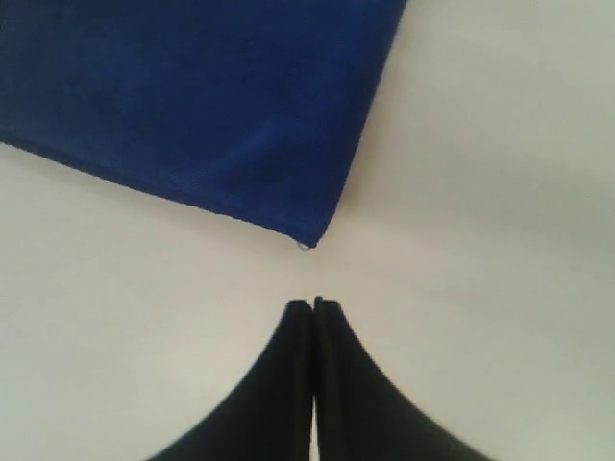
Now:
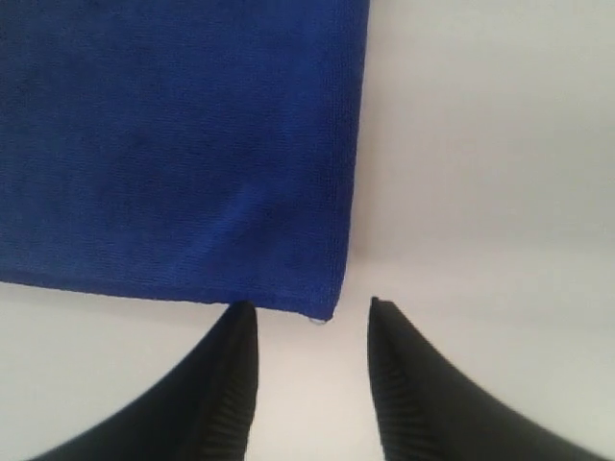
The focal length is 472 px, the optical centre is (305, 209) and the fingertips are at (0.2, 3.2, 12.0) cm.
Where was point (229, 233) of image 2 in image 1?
[248, 158]
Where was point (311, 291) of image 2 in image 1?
[304, 221]
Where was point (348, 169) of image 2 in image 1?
[358, 125]
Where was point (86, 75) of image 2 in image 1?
out of view
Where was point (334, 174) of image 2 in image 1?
[345, 127]
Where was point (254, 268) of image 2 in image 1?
[261, 192]
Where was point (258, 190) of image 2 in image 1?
[281, 128]
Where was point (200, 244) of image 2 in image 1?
[221, 161]
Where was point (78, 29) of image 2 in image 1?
out of view
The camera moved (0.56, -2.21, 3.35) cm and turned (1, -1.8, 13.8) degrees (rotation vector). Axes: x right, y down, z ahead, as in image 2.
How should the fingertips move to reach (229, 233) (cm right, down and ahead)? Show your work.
Same point in image 1: (248, 158)
Lens distortion: small
With the camera's turn undone = (248, 158) rotated by (-1, 1.8, -13.8) degrees = (253, 180)
Parallax in y = 180 − 233 = -53 px
Pixels from centre = 180 − 209 = -29 px
Depth = (focal length × move down − pixels from centre × move ahead) ÷ parallax = (472 × (-2.21) − (-29) × 3.35) ÷ (-53) = (-1043.12 − (-97.15)) ÷ (-53) = -945.97 ÷ (-53) = 17.8 cm
Right of the camera = (x − centre x) × depth ÷ focal length = (229 − 305) × 17.8 ÷ 472 = -2.9 cm
Down from the camera = (y − centre y) × depth ÷ focal length = (233 − 209) × 17.8 ÷ 472 = 0.9 cm
From the fingertips = (right, down, depth) − fingertips = (-2.9, 0.9, 17.8) − (0.2, 3.2, 12.0) = (-3.1, -2.3, 5.8) cm
Between the fingers? no
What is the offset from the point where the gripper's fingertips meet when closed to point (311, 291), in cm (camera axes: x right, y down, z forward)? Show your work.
Same point in image 1: (304, 221)
Lens distortion: small
With the camera's turn undone = (304, 221) rotated by (-1, 1.8, -13.8) degrees = (323, 227)
Parallax in y = 227 − 291 = -64 px
Pixels from centre = 227 − 209 = 18 px
Depth = (focal length × move down − pixels from centre × move ahead) ÷ parallax = (472 × (-2.21) − 18 × 3.35) ÷ (-64) = (-1043.12 − 60.3) ÷ (-64) = -1103.42 ÷ (-64) = 17.2 cm
Right of the camera = (x − centre x) × depth ÷ focal length = (311 − 305) × 17.2 ÷ 472 = 0.2 cm
Down from the camera = (y − centre y) × depth ÷ focal length = (291 − 209) × 17.2 ÷ 472 = 3.0 cm
From the fingertips = (right, down, depth) − fingertips = (0.2, 3.0, 17.2) − (0.2, 3.2, 12.0) = (0.0, -0.2, 5.2) cm
Between the fingers? no
